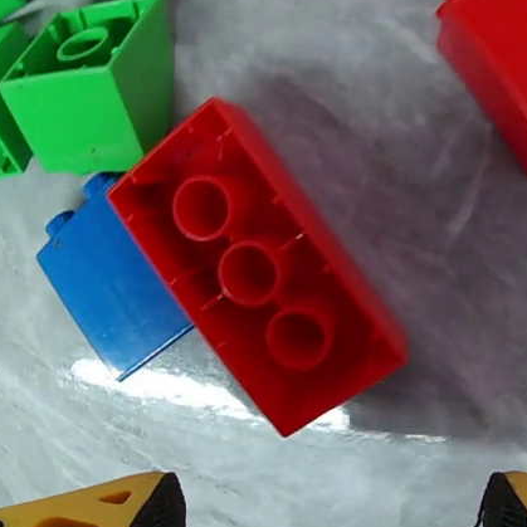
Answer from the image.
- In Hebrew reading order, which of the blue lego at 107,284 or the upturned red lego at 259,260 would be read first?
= the upturned red lego
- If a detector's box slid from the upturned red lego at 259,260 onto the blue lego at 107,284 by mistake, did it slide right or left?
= left
